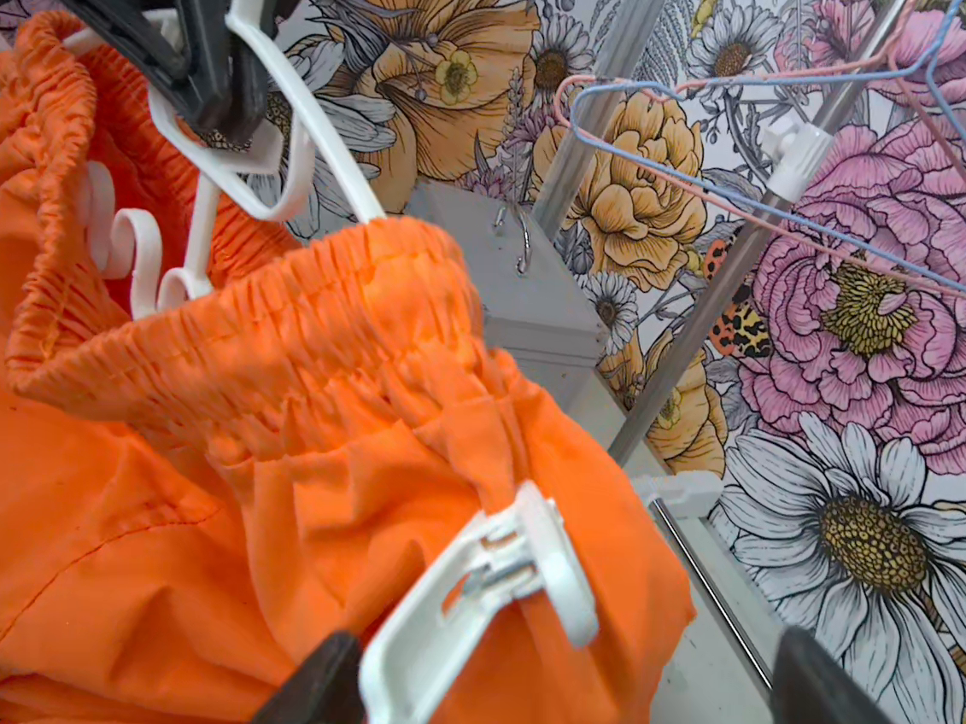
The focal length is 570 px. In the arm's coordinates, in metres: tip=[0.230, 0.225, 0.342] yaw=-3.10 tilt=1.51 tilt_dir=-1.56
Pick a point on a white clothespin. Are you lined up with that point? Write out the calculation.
White clothespin: pixel (471, 590)
Going straight down, the gripper lands at: (570, 655)
Error right in the image ≈ -0.017 m
Error up in the image ≈ 0.011 m
Image right, in the arm's axes = (cos(yaw), sin(yaw)) = (cos(-3.10), sin(-3.10)) = (-0.999, -0.042)
Image up, in the arm's axes = (-sin(yaw), cos(yaw)) = (0.042, -0.999)
Move = error right × image right + error up × image up = -0.017 × (-0.999, -0.042) + 0.011 × (0.042, -0.999) = (0.017, -0.010) m
Target = tip + move = (0.230, 0.225) + (0.017, -0.010) = (0.247, 0.215) m
Length of the move = √(0.017² + (-0.010)²) = 0.01972 m
Lined up (within 0.02 m)? 0.01972 < 0.02, so yes
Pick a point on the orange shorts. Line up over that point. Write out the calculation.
Orange shorts: pixel (160, 499)
Going straight down, the gripper lands at: (570, 655)
Error right in the image ≈ -0.105 m
Error up in the image ≈ 0.089 m
Image right, in the arm's axes = (cos(yaw), sin(yaw)) = (cos(-3.10), sin(-3.10)) = (-0.999, -0.042)
Image up, in the arm's axes = (-sin(yaw), cos(yaw)) = (0.042, -0.999)
Move = error right × image right + error up × image up = -0.105 × (-0.999, -0.042) + 0.089 × (0.042, -0.999) = (0.109, -0.085) m
Target = tip + move = (0.230, 0.225) + (0.109, -0.085) = (0.339, 0.140) m
Length of the move = √(0.109² + (-0.085)²) = 0.138 m
Lined up to begin with (within 0.02 m)? 0.138 ≥ 0.02, so no
